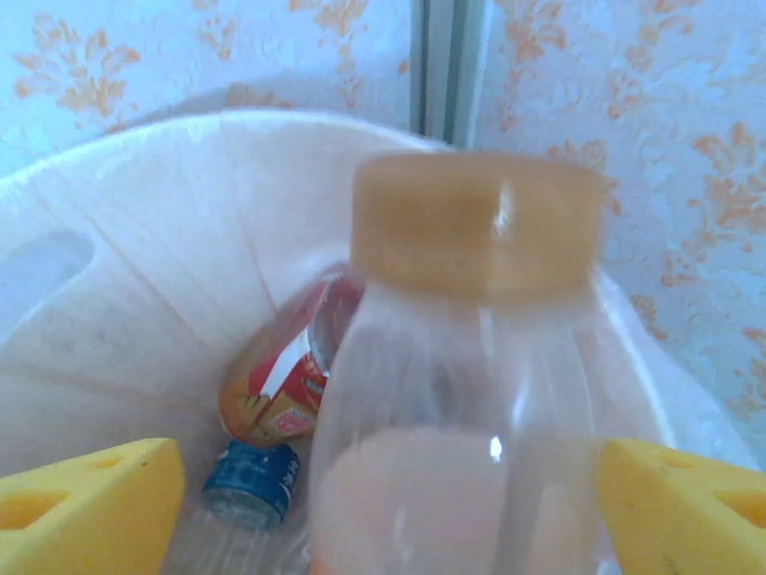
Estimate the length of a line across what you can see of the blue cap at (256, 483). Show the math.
Physical size ≈ 6.1 cm
Opposite edges: (212, 471), (293, 494)
Size in pixels = √((293 - 212)² + (494 - 471)²) = 84 px
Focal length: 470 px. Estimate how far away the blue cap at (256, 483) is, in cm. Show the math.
Depth = focal length · physical size / size in pixels = 470 · 6.1 / 84 = 34.1 cm
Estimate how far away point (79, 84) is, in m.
0.23
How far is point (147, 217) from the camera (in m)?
0.21
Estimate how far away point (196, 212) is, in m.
0.22
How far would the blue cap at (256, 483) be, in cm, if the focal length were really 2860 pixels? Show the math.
Depth = focal length · physical size / size in pixels = 2860 · 6.1 / 84 = 207.7 cm
